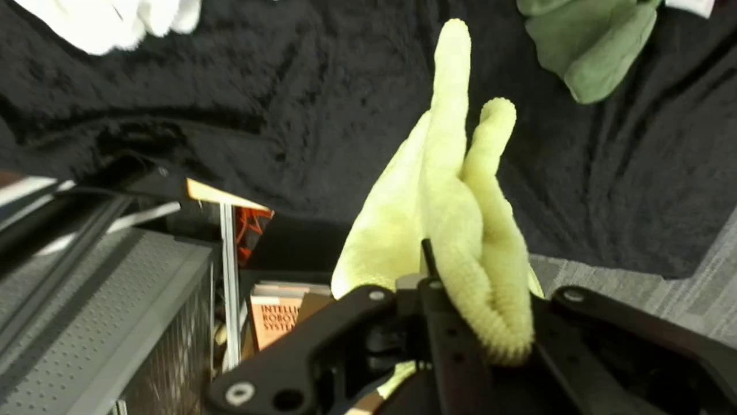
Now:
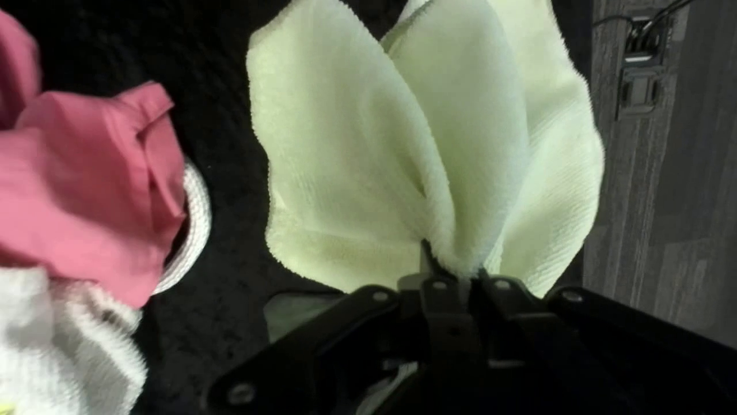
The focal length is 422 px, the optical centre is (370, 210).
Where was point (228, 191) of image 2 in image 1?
out of view
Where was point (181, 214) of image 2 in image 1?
out of view
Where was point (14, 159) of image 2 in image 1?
out of view
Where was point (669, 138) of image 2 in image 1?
out of view
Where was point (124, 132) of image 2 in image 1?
out of view
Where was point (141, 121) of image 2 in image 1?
out of view
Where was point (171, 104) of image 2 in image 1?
out of view
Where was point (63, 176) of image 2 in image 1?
out of view
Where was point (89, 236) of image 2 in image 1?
out of view
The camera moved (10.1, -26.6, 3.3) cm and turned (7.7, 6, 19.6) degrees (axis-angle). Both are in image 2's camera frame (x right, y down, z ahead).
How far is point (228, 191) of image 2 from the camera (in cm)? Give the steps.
Same point in image 1: out of view, so can't triangulate
Depth ≈ 29.5 cm
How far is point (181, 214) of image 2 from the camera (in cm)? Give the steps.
Same point in image 1: out of view, so can't triangulate
Depth ≈ 28.4 cm
